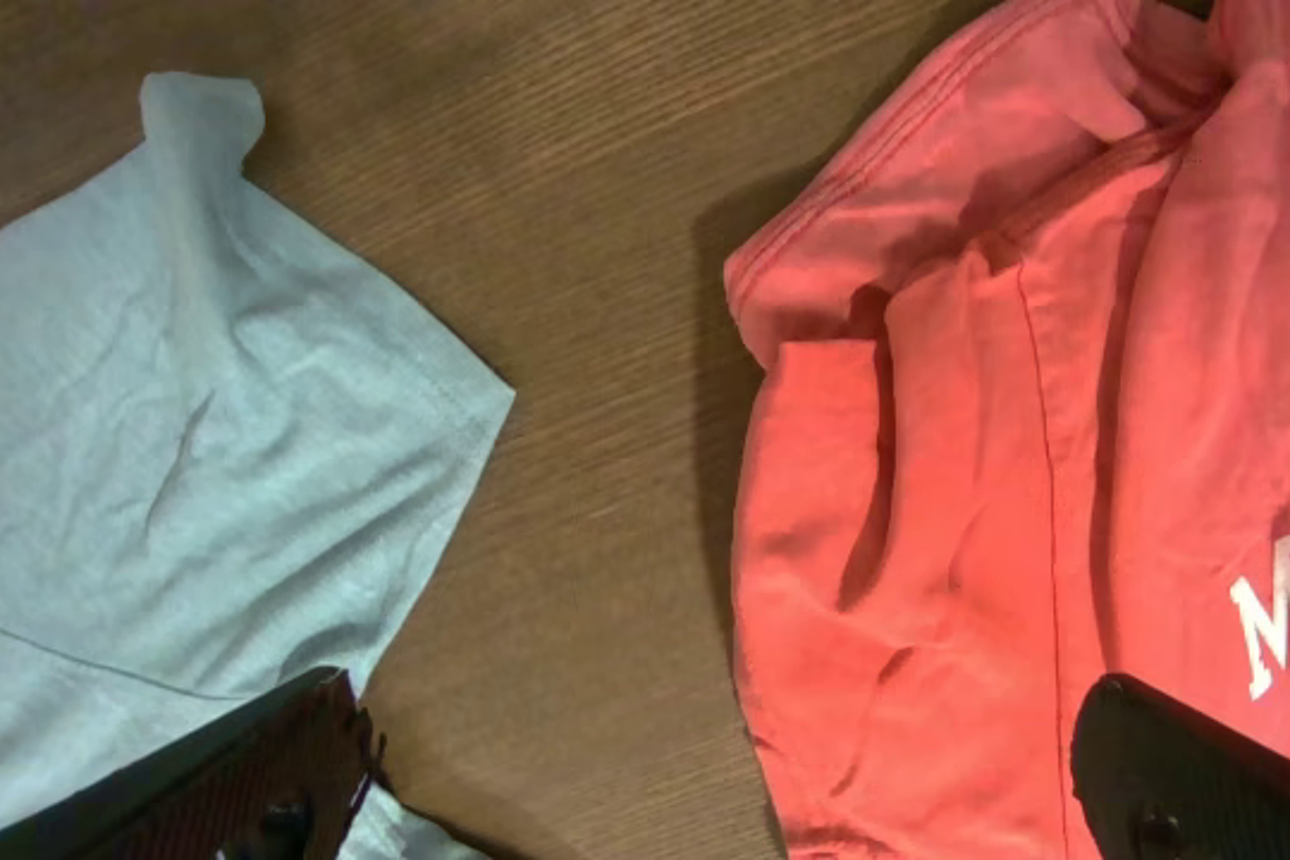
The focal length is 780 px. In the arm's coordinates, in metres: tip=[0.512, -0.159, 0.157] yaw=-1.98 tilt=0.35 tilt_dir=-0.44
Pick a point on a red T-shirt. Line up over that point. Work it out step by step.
Red T-shirt: pixel (1109, 306)
Going straight down, the gripper lands at: (713, 495)
Offset right in the picture ≈ 0.123 m
Offset up in the picture ≈ 0.062 m
Picture right, in the arm's axes = (cos(yaw), sin(yaw)) = (cos(-1.98), sin(-1.98)) = (-0.398, -0.917)
Picture up, in the arm's axes = (-sin(yaw), cos(yaw)) = (0.917, -0.398)
Move = offset right × picture right + offset up × picture up = 0.123 × (-0.398, -0.917) + 0.062 × (0.917, -0.398) = (0.008, -0.137) m
Target = tip + move = (0.512, -0.159) + (0.008, -0.137) = (0.520, -0.296) m
Distance to move = √(0.008² + (-0.137)²) = 0.137 m
Lined up already (within 0.02 m)? 0.137 ≥ 0.02, so no
